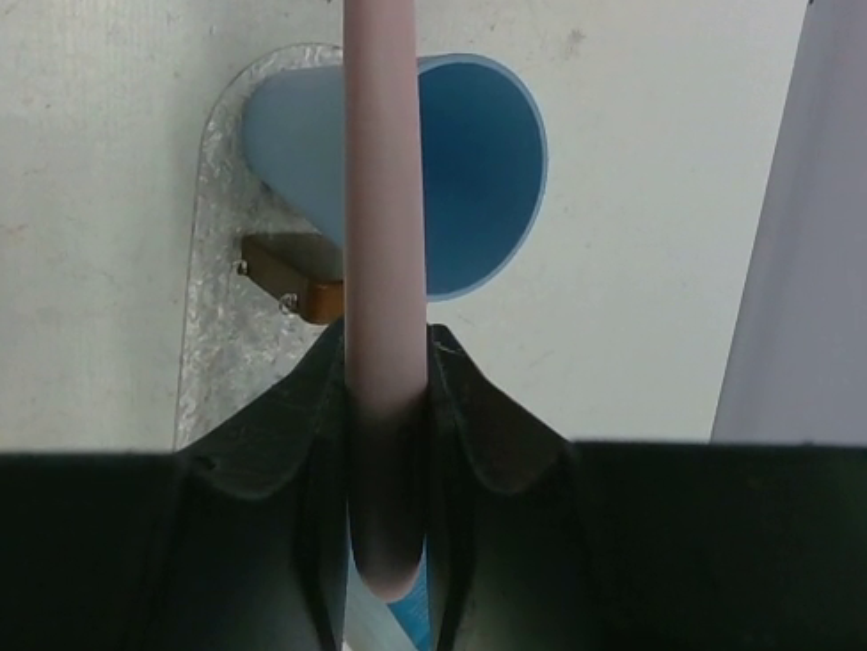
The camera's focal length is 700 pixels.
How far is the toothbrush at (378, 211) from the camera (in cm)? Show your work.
Real size ≈ 1.2 cm
Edges: (346, 211), (421, 211)
Apparent size = 421 − 346 = 75 px
Depth = focal length × real size / apparent size = 700 × 1.2 / 75 = 11.2 cm
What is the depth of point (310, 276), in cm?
28.9
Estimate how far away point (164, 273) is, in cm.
33.1
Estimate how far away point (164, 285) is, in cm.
33.3
